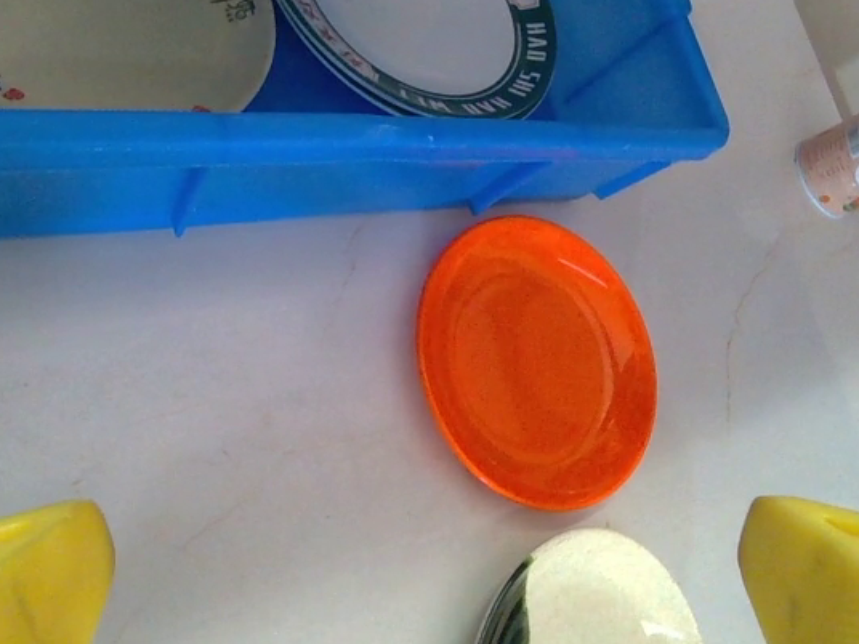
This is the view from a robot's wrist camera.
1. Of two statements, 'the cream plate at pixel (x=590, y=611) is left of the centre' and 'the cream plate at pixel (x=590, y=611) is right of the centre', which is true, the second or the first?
the second
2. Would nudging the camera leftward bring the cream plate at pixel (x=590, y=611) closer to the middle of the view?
no
